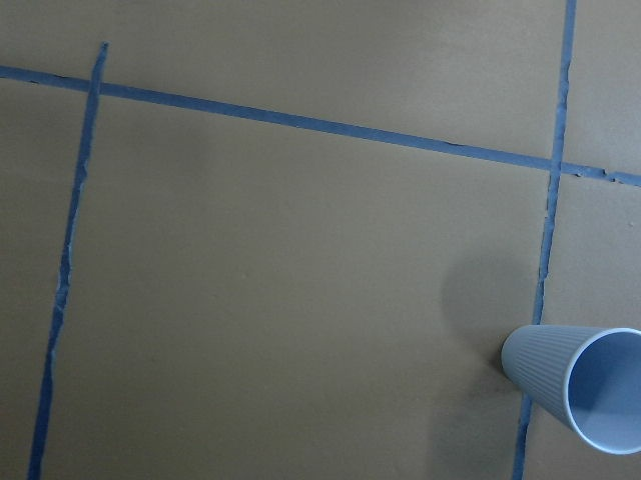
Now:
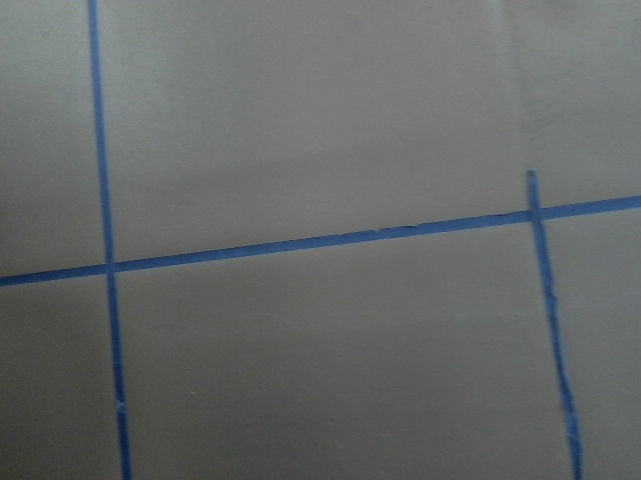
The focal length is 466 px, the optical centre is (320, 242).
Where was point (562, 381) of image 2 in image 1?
[66, 254]
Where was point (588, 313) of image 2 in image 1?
[112, 195]
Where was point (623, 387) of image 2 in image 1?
[121, 272]
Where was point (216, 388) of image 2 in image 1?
out of view
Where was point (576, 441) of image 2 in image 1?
[61, 313]
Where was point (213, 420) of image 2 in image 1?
out of view
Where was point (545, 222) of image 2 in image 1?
[100, 97]
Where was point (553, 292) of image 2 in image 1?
[85, 166]
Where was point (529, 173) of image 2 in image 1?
[103, 45]
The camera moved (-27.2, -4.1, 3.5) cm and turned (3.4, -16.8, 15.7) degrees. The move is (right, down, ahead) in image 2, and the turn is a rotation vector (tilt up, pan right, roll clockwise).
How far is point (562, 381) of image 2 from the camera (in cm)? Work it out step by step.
Match in image 1: (66, 254)
Lens distortion: small
Corrected for the turn = (66, 254) rotated by (-3.4, 16.8, -15.7) degrees = (235, 323)
Parallax in x = 235 - 562 = -327 px
Pixels from centre = 235 - 320 = -85 px
Depth = (focal length * move right - pixels from centre * move ahead) / parallax = (466 * (-27.2) - (-85) * 3.5) / (-327) = (-12675.2 - (-297.5)) / (-327) = -12377.7 / (-327) = 37.9 cm
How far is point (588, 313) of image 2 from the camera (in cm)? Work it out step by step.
Match in image 1: (112, 195)
Lens distortion: small
Corrected for the turn = (112, 195) rotated by (-3.4, 16.8, -15.7) degrees = (259, 261)
Parallax in x = 259 - 588 = -329 px
Pixels from centre = 259 - 320 = -61 px
Depth = (focal length * move right - pixels from centre * move ahead) / parallax = (466 * (-27.2) - (-61) * 3.5) / (-329) = (-12675.2 - (-213.5)) / (-329) = -12461.7 / (-329) = 37.9 cm
